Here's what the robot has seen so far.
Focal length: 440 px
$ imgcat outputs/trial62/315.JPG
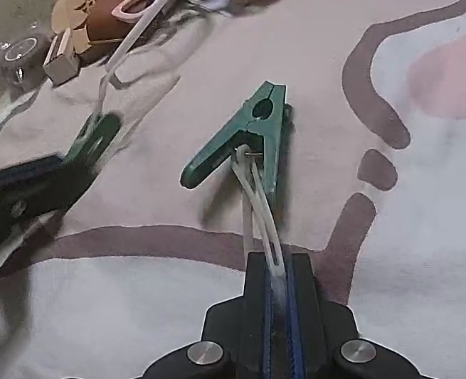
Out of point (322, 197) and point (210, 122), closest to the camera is point (322, 197).
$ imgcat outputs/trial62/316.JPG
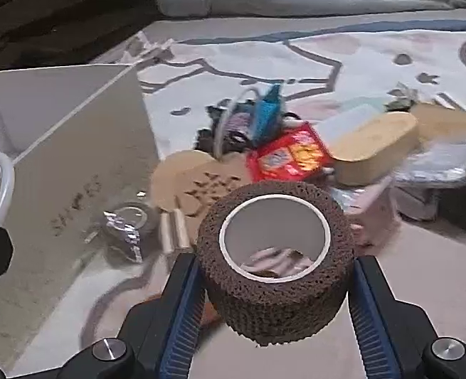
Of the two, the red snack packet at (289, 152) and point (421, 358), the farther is the red snack packet at (289, 152).
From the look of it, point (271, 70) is 59.5 centimeters from the camera.
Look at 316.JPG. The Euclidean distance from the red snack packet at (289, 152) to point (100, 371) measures 30.6 centimeters.
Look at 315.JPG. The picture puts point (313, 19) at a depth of 19.6 centimeters.
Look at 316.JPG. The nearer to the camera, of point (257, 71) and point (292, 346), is point (292, 346).
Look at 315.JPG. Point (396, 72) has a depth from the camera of 14.8 centimeters.
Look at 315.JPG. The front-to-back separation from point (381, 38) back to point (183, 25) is 9.2 centimeters.
